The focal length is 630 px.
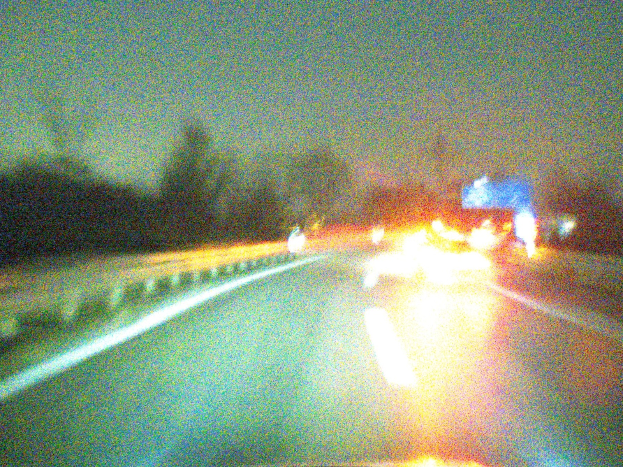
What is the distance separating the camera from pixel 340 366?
7.22 metres

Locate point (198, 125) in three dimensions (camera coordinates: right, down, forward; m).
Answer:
(-7.40, -6.76, 41.32)

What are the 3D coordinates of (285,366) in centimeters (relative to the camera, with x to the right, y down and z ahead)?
(-29, 147, 733)

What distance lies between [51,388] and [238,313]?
576 centimetres

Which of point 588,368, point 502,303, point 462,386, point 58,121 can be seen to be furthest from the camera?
point 58,121

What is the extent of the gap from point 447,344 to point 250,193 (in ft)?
119

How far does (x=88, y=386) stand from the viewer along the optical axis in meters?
6.21

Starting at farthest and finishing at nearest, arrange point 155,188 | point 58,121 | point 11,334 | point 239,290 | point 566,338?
point 155,188 > point 58,121 > point 239,290 > point 566,338 > point 11,334

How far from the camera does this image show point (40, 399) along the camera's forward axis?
225 inches

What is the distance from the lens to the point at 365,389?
21.3 feet

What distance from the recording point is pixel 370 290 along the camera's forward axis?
17.1m

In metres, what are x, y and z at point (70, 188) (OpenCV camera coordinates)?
(-9.22, -1.65, 24.35)

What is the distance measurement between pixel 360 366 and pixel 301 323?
351 centimetres

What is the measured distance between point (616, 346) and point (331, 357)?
4301mm

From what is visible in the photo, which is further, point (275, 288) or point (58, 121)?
point (58, 121)

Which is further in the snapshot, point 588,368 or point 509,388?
point 588,368

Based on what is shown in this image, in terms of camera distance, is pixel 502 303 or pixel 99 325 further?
pixel 502 303

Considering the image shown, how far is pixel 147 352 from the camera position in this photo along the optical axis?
796 centimetres

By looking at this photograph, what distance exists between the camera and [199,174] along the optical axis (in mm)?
40049

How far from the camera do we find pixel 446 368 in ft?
23.8

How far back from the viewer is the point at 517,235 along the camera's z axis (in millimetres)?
43866

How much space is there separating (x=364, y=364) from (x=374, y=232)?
58.4 meters

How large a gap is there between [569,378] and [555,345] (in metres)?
2.22
